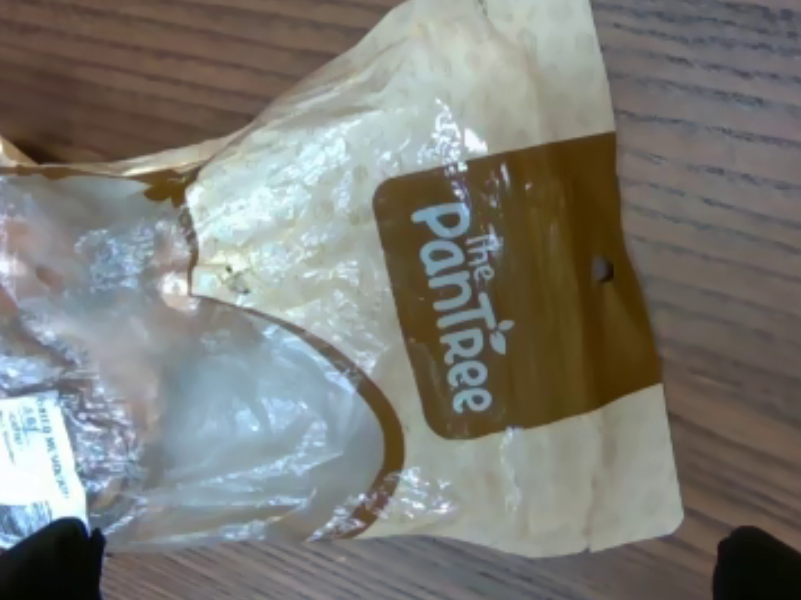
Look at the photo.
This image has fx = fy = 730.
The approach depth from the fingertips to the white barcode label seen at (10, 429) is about 0.09 m.
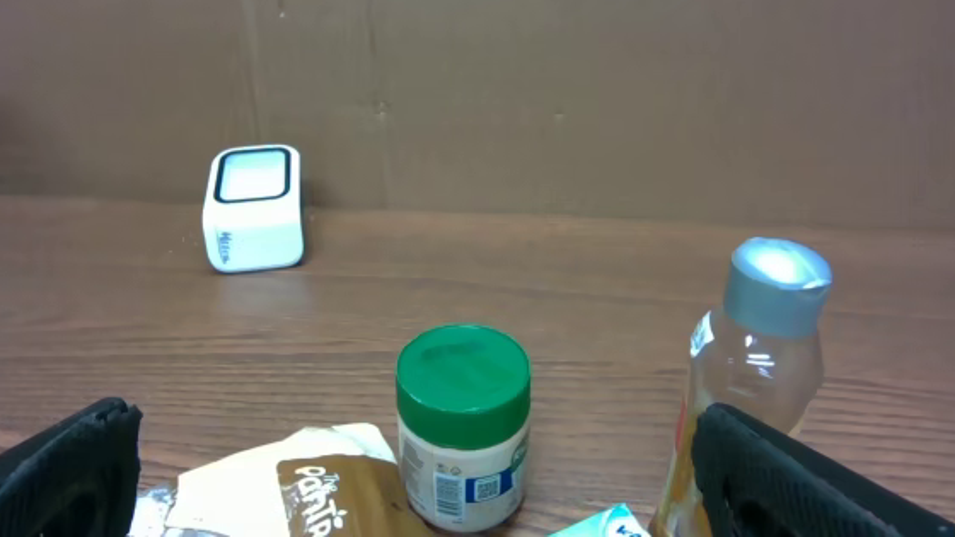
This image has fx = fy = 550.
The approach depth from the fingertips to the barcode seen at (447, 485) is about 0.11 m.
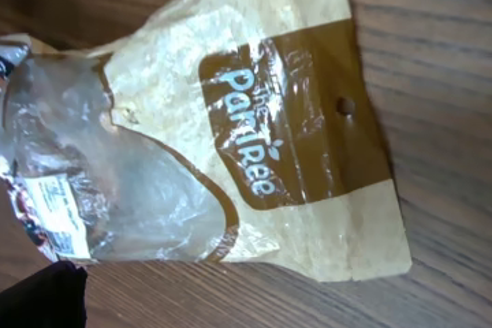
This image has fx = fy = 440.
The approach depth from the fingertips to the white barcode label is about 0.12 m.
